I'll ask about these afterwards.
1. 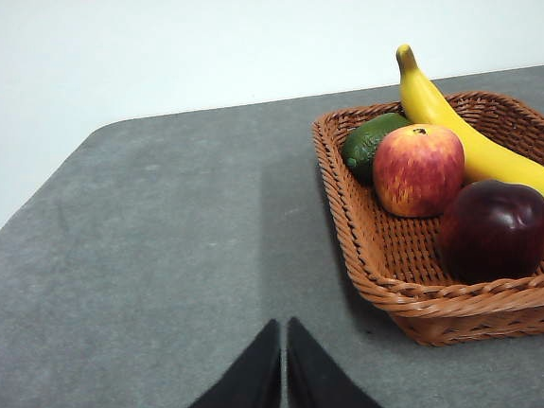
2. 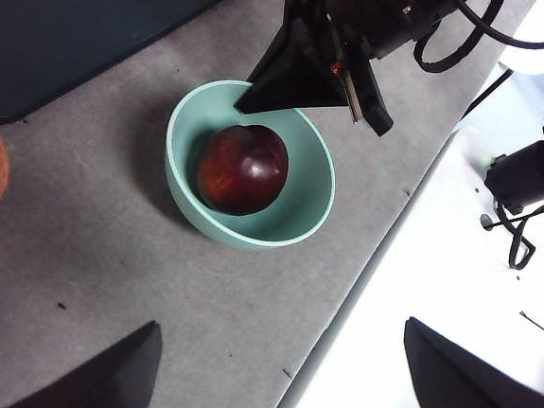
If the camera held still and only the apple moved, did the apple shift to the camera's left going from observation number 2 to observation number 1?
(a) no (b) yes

a

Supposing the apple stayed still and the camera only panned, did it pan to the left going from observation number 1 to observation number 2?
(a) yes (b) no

b

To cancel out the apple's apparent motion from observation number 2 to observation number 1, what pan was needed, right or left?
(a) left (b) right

b

